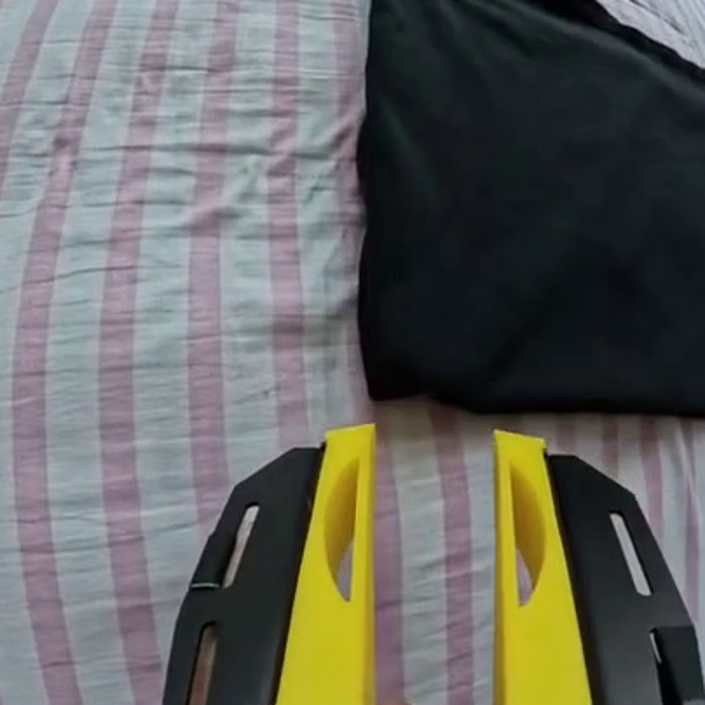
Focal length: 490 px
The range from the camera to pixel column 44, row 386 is 18.6 centimeters.
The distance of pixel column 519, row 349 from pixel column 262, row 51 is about 23.0 centimeters.
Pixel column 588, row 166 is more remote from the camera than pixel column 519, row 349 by 5.7 centimeters.
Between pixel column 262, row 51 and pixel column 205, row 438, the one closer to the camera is pixel column 205, row 438.
